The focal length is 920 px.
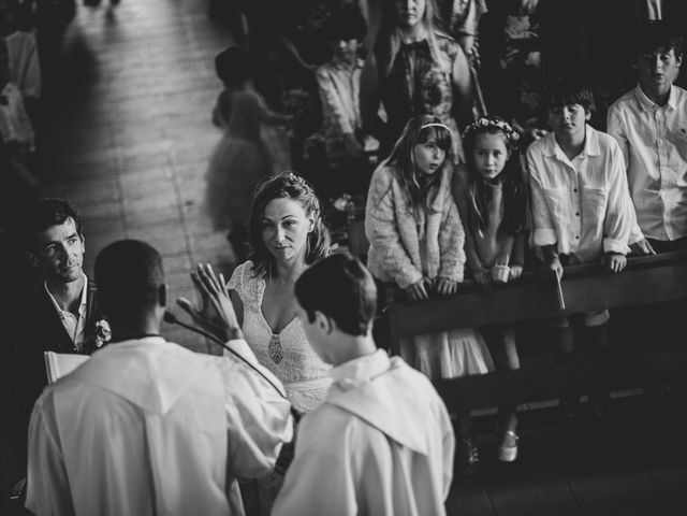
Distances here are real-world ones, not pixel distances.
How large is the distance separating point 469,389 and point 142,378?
190 centimetres

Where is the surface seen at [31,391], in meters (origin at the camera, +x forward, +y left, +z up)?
(3.58, 1.22, -0.52)

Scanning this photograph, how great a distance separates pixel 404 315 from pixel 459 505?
33.8 inches

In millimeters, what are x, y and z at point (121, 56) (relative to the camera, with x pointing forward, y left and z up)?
(11102, 2686, 2439)

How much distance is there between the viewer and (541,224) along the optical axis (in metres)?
4.32

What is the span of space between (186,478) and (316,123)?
3.99 metres

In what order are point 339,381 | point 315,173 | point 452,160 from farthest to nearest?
point 315,173, point 452,160, point 339,381

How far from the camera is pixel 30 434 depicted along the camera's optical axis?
8.79 ft

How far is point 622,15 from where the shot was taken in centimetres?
583

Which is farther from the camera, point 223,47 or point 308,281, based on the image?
point 223,47

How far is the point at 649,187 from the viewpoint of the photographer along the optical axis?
15.4 ft

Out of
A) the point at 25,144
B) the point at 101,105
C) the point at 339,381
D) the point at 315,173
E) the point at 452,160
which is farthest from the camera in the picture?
the point at 101,105

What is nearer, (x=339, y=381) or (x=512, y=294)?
(x=339, y=381)

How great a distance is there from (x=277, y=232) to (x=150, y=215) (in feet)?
14.6

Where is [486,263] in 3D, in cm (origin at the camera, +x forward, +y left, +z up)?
(427, -67, -3)

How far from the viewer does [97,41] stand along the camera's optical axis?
11.6 meters

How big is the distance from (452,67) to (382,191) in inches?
54.2

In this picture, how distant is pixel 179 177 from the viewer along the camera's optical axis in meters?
8.40

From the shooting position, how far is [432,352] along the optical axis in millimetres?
4254

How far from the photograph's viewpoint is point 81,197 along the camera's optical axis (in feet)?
26.6

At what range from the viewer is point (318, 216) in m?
3.75

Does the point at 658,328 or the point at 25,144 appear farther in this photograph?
the point at 25,144

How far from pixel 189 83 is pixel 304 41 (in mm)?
3785
